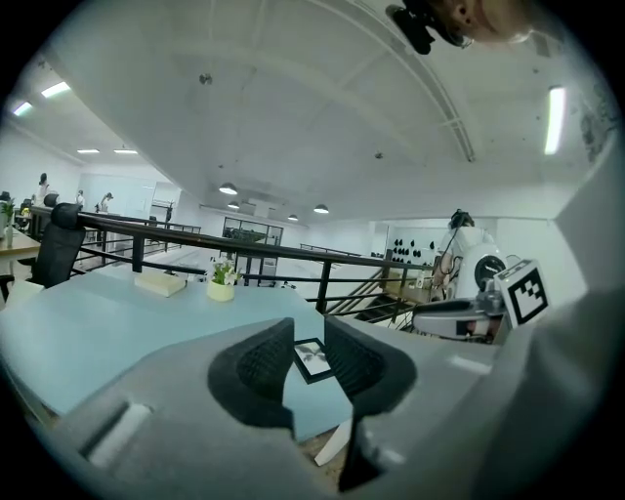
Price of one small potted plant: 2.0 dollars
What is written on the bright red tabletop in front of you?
The tabletop is pale blue rather than bright red, and no writing can be seen on it.
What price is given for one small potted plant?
The given price for one small potted plant is 2.0 dollars.
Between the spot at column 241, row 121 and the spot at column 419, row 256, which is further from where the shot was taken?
The spot at column 419, row 256
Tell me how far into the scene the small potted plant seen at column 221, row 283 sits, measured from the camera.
About 2.1 feet
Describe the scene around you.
You are looking over a pale blue table in a bright, white-walled indoor space with a curved ceiling and hanging lamps. A small plant in a pale yellow pot stands on the table, and a dark railing runs behind it. A black chair is to the left, and white equipment with a black-and-white square marker is to the right.
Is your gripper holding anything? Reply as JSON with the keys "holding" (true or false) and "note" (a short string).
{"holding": false, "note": "The dark jaws are open, and a dark-framed card or picture is visible between them, but it does not appear to be gripped."}
